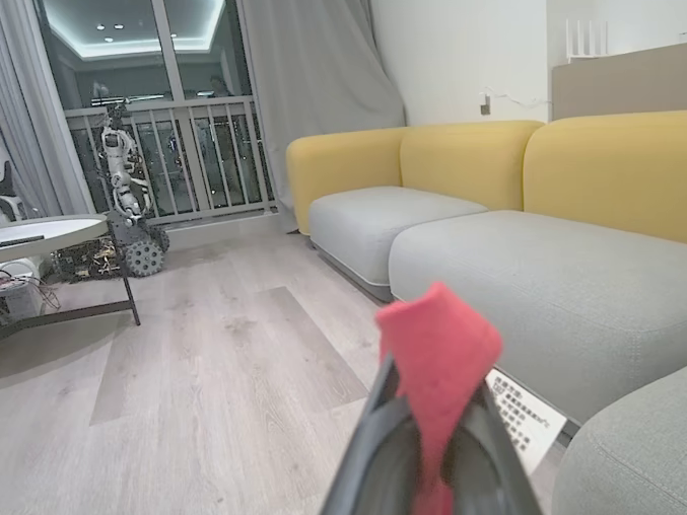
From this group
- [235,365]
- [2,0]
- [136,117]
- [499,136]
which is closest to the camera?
[235,365]

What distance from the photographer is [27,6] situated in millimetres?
3346

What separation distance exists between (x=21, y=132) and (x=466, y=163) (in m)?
2.704

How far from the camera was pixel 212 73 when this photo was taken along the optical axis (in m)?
3.869

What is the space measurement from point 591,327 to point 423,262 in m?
0.761

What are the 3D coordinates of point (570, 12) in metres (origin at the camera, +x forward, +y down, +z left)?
(2.123, -1.124, -1.020)

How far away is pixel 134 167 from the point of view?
3229mm

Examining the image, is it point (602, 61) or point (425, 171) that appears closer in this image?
point (602, 61)

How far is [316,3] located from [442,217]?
2.469 meters

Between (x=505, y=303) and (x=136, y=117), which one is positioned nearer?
(x=505, y=303)

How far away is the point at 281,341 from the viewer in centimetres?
188.7

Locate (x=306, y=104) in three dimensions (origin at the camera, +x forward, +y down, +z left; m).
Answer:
(3.739, -1.106, 0.253)

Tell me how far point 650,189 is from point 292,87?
2.855 meters

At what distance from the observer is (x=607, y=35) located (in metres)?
2.125

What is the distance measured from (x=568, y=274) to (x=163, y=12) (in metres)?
3.608

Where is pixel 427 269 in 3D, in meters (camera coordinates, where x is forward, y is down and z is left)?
(1.562, 0.036, -0.265)

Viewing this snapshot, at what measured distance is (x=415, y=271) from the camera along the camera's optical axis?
166.0cm

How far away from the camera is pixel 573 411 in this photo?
36.58 inches

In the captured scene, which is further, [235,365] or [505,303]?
[235,365]

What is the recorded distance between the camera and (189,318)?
89.24 inches

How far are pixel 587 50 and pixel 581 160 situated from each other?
902mm

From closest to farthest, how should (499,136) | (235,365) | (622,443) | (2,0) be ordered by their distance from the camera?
(622,443) → (235,365) → (499,136) → (2,0)

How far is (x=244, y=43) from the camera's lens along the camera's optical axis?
3.660m
